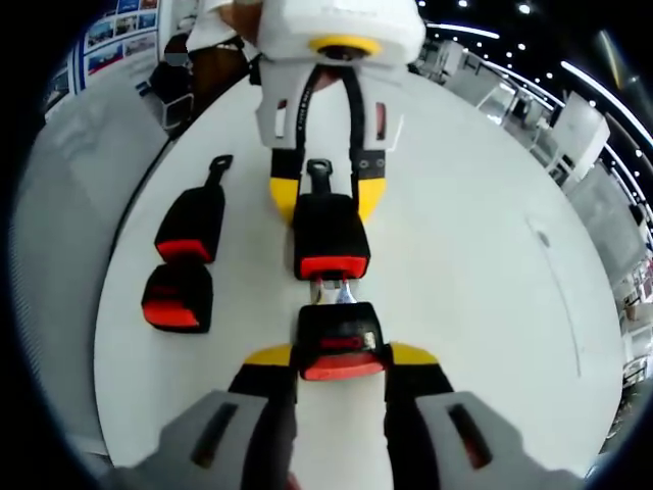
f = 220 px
The spot at (488, 264) sits 186 mm from the camera.
From the lens, the spot at (180, 380) is about 99 mm away.
Depth-wise, of the spot at (413, 144) and the spot at (460, 328), the nearer is the spot at (460, 328).
Looking through the camera, the spot at (390, 295) is about 156 mm away.
The estimated distance from the spot at (488, 264) to the spot at (460, 328) is 87 mm.
Relative to the camera, the spot at (161, 181) sits at a depth of 199 mm.
